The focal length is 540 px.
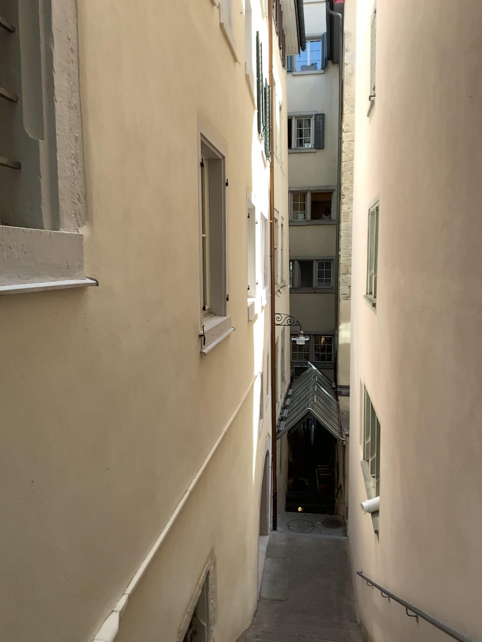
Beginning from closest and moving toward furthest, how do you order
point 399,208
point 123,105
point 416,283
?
point 123,105 → point 416,283 → point 399,208

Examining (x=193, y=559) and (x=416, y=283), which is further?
(x=193, y=559)

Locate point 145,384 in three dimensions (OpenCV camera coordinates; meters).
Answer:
(-0.52, 0.35, 2.87)

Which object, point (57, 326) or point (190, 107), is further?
point (190, 107)

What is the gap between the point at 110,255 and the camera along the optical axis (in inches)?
92.7

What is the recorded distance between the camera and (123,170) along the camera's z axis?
8.15ft

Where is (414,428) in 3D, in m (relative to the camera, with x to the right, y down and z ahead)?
(1.25, 0.80, 3.90)

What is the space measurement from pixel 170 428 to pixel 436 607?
74.5 inches

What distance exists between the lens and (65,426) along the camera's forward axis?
197 centimetres

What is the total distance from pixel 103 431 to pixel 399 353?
2837 mm

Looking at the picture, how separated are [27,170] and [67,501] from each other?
3.97 ft

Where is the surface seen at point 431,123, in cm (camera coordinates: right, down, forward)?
(123, -127, 345)

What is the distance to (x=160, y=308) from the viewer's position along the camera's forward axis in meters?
3.11

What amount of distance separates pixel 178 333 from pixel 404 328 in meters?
1.84

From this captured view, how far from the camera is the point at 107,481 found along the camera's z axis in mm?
2375

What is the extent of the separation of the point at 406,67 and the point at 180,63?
179cm

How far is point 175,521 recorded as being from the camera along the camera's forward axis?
358 centimetres

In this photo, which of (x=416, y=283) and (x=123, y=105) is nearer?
(x=123, y=105)

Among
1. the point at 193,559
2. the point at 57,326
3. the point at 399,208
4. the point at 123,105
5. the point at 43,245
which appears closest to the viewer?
the point at 43,245

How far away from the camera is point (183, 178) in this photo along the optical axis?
3652 millimetres

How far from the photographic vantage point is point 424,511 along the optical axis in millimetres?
3463

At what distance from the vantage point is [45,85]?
6.06 feet

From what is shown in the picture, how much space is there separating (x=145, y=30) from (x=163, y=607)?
10.9 ft
